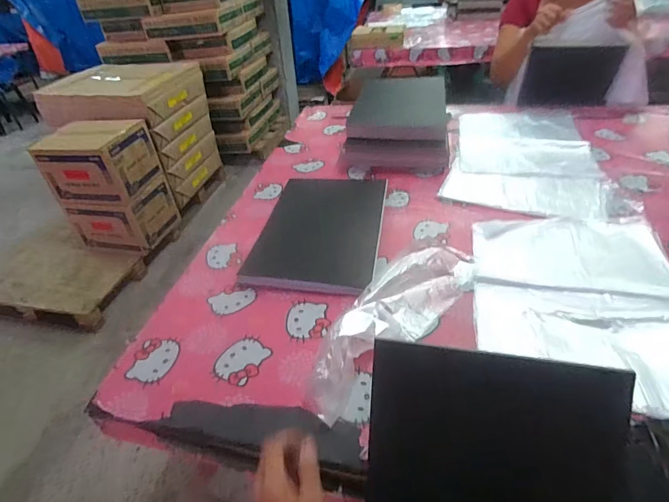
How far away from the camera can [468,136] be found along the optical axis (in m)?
1.192

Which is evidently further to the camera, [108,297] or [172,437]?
[108,297]

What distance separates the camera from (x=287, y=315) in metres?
0.684

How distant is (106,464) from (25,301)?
1.125 m

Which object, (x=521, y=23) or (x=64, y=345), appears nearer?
(x=521, y=23)

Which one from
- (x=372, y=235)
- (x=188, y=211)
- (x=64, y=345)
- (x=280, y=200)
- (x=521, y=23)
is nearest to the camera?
(x=372, y=235)

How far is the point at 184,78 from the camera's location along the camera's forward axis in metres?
2.350

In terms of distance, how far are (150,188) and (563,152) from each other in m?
1.965

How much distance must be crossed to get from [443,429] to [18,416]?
6.041 ft

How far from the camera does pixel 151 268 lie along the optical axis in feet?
7.607

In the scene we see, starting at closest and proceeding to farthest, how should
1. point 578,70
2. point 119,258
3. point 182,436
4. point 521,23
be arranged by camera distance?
point 182,436 → point 578,70 → point 521,23 → point 119,258

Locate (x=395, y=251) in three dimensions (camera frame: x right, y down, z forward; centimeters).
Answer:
(11.9, -0.1, 78.7)

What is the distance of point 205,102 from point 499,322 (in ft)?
8.410

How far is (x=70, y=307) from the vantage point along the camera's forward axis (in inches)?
76.94

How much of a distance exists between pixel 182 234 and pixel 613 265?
2.409 meters

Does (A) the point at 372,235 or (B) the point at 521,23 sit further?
(B) the point at 521,23

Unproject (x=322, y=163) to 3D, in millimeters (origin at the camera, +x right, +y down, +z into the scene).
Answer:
(-35, -252, 1131)

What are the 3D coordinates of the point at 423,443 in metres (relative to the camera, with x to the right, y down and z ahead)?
(0.131, 0.282, 0.597)

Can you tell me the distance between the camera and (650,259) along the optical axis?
0.733 meters

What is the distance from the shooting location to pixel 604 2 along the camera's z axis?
3.680ft

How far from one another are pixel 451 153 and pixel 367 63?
1410 millimetres

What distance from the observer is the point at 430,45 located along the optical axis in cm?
218.4

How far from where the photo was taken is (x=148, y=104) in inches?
82.99
